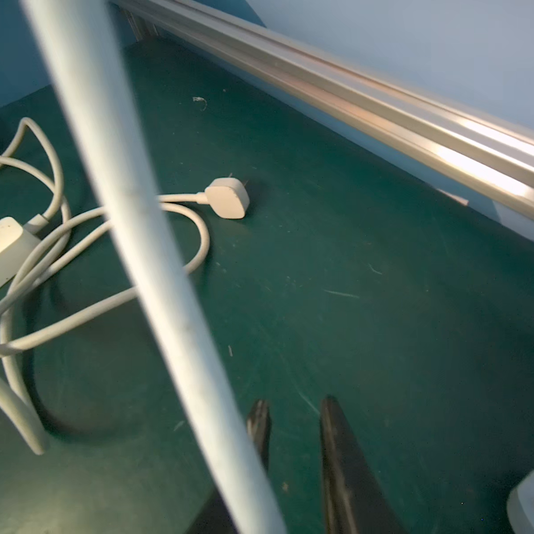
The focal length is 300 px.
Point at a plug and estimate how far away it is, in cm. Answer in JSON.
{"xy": [228, 197], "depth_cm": 27.0}
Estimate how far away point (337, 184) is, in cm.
30.0
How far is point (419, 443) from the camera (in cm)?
17.7
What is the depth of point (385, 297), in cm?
23.0
